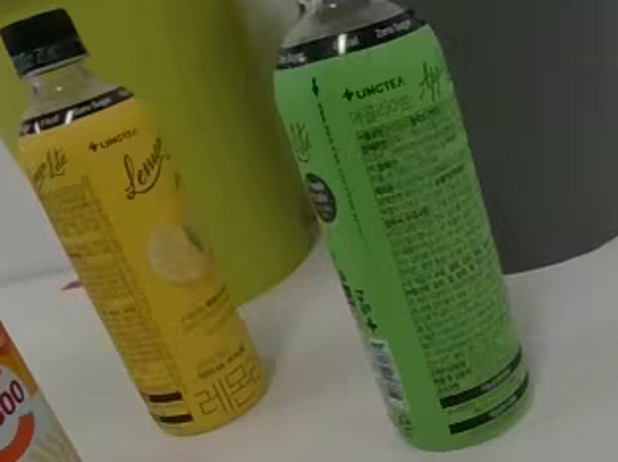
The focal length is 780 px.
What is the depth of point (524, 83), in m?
0.40
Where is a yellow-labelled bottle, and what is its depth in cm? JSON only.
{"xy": [137, 251], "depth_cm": 35.2}
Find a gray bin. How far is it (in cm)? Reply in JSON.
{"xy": [504, 24], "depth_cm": 38.5}
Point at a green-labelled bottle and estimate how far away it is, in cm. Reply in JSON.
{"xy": [403, 210], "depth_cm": 27.4}
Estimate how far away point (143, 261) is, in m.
0.35
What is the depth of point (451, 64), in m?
0.39
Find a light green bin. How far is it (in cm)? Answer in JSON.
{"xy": [196, 113], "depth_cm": 48.3}
